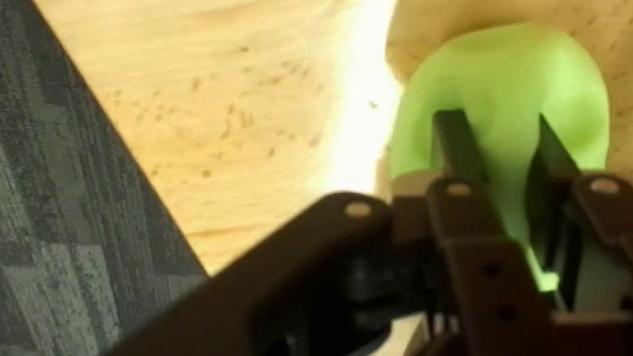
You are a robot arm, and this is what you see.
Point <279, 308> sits 10 cm from the camera.
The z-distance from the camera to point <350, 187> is 23 cm.
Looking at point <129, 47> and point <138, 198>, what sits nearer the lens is point <129, 47>.
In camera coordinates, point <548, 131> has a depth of 15 cm.
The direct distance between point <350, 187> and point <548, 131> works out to 9 cm.
